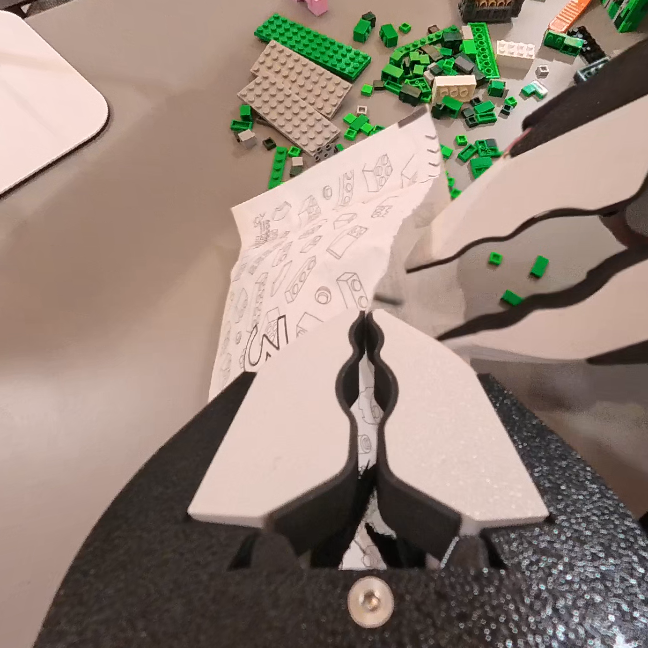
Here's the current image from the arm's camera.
Prompt: Depth of the grey bench @ (62, 303) from the viewer in centimeters? No need to be exact. Format: JSON
Response: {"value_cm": 27}

Prompt: Can you tell how far the surface at (422, 118) is from the camera in centimeters? No need to be exact. Format: JSON
Response: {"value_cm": 17}

Prompt: camera to the white paper bag @ (330, 240) distance pls
I need it in centimeters. No need to be exact. Format: JSON
Response: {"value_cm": 17}

Prompt: Are the camera and the surface at (274, 152) more than 20 cm apart? Format: JSON
Response: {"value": true}

Prompt: What distance is there between the white paper bag @ (330, 240) and the grey bench @ (62, 303) in centimeters? No need to be exact. Format: JSON
Response: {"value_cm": 20}

Prompt: Tell me the distance from the camera to the surface at (73, 548). I need it in centimeters. No need to be exact. Format: JSON
Response: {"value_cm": 22}

Prompt: Please verify whether the lens is less than 18 cm from the surface at (308, 413). Format: JSON
Response: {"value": true}

